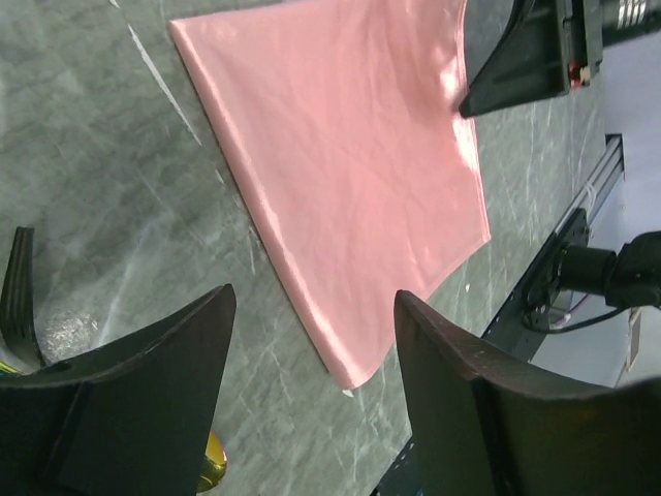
- the spot at [442, 246] observed depth: 0.375 metres
- 3D distance between the spot at [394, 346] and the spot at [442, 246]: 0.102 metres
- estimated depth of the spot at [512, 88]: 0.322 metres
- depth diff the spot at [158, 59] - the spot at [146, 363]: 0.121 metres
- the spot at [394, 346] distance to camera: 0.356 metres
- distance the spot at [146, 363] to the spot at [161, 89]: 0.169 metres
- the spot at [161, 89] vs the spot at [295, 400] nearer: the spot at [161, 89]
- distance from the spot at [512, 88] to the spot at [158, 59]: 0.265 metres
